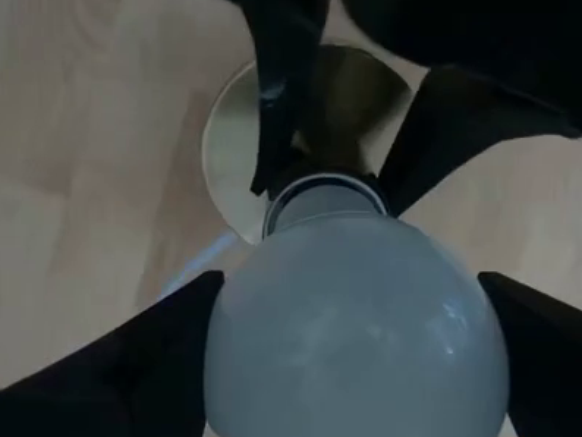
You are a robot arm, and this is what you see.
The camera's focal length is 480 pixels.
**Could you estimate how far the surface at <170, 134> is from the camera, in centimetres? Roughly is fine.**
About 24 cm.

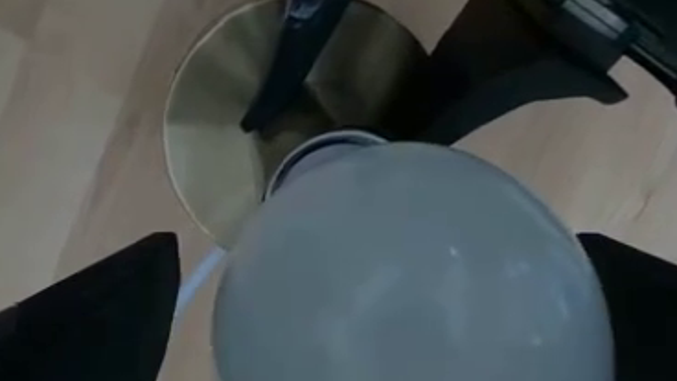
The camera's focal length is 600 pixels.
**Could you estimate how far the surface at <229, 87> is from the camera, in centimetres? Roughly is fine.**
About 19 cm.

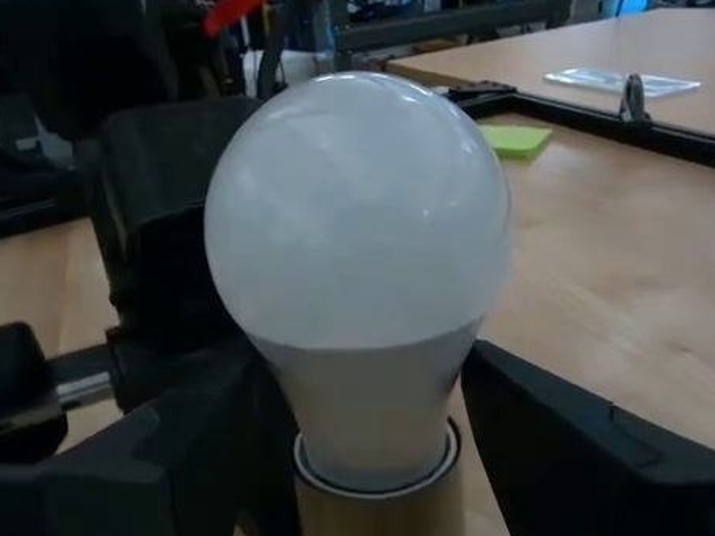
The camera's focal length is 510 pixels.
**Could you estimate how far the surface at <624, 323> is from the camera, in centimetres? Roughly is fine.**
About 28 cm.

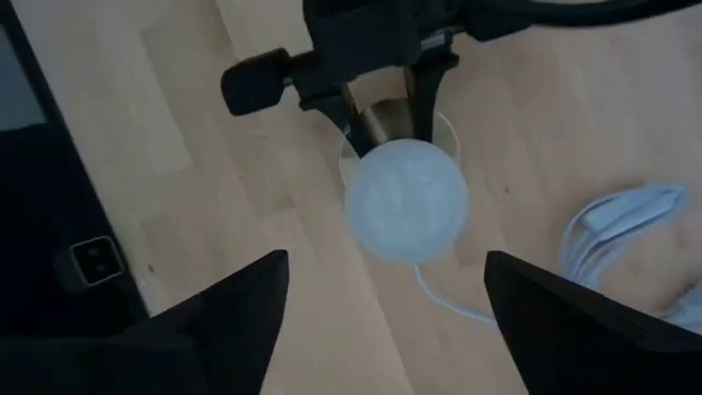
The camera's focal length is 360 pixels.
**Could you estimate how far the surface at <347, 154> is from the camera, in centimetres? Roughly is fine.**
About 32 cm.

